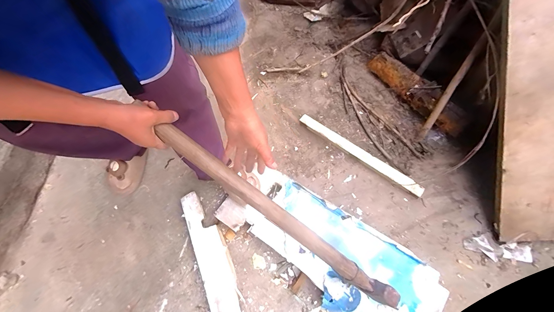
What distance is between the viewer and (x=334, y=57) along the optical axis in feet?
3.62

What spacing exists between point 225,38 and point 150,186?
2.338ft

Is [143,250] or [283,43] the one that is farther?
[283,43]

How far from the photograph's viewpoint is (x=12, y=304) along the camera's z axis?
716 millimetres

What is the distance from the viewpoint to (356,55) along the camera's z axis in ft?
3.65

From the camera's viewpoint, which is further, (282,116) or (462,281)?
(282,116)

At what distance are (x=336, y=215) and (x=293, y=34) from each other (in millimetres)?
888

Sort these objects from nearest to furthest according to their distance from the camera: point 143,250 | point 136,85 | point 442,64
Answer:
1. point 136,85
2. point 143,250
3. point 442,64

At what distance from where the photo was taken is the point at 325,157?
901mm

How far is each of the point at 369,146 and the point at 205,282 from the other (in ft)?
2.27

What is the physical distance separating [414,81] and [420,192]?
41.9 cm

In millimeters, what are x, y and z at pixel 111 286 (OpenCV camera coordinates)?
(-485, 382, 732)

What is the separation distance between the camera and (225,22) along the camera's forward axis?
0.32 m

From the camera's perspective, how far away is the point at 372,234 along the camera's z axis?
27.71 inches

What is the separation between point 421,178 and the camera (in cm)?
84.1

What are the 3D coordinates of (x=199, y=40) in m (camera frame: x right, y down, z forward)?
(-0.103, -0.151, 0.328)

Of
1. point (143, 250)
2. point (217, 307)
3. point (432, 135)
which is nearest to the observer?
point (217, 307)

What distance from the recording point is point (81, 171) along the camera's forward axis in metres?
0.89

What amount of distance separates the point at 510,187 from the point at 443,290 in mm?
349

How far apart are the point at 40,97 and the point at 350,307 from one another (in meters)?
0.72

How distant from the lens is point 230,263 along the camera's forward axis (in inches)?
29.46

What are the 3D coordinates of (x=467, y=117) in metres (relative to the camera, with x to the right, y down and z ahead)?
(0.636, -0.128, 0.833)

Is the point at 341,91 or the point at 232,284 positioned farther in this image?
the point at 341,91
